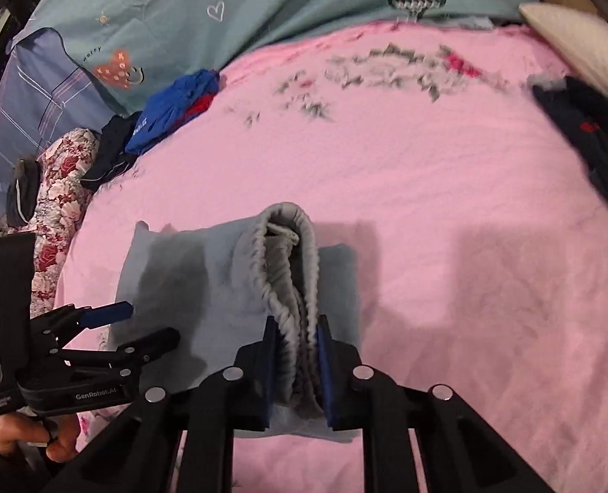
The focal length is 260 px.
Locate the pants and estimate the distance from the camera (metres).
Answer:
(184, 278), 0.217 metres

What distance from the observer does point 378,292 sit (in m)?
0.165

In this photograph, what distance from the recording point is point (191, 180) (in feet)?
1.108

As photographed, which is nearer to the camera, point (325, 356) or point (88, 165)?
point (325, 356)

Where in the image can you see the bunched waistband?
[290, 270]

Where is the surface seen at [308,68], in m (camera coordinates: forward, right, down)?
(0.367, 0.009, -0.303)

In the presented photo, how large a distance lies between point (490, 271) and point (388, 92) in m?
0.245

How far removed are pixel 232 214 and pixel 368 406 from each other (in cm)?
23.5

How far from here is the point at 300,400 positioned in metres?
0.107

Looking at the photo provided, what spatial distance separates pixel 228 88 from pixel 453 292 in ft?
1.729

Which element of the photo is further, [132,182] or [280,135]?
[132,182]

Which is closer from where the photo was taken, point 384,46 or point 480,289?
point 480,289

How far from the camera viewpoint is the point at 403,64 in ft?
0.961

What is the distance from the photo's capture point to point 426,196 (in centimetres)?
19.0

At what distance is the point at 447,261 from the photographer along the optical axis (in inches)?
6.24

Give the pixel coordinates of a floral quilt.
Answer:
[61,185]

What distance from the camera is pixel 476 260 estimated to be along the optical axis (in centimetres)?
15.1

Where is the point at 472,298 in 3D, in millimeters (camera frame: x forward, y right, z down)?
(138, 107, 31)

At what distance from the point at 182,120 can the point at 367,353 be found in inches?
21.22

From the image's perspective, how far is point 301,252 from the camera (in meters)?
0.135
